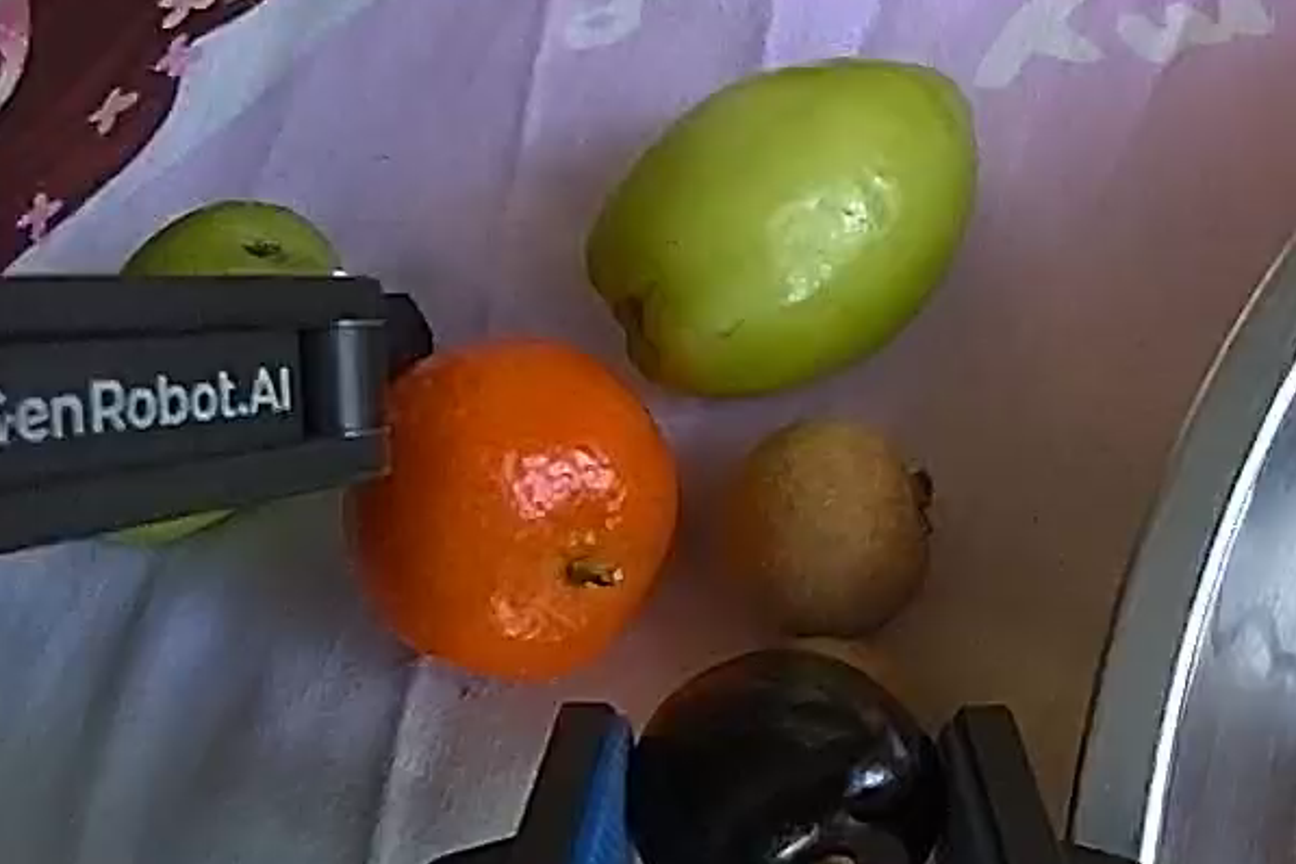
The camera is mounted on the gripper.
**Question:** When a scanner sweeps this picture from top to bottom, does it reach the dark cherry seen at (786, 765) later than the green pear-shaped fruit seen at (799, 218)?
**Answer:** Yes

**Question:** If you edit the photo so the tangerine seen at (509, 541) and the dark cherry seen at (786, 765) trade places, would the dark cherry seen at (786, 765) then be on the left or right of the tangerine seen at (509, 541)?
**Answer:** Left

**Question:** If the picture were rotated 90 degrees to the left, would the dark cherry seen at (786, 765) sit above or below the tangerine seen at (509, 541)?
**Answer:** Above

